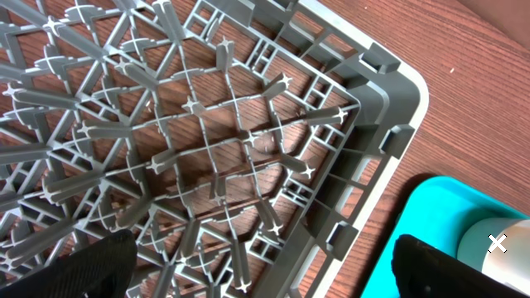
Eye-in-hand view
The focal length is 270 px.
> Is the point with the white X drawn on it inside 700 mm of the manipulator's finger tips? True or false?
True.
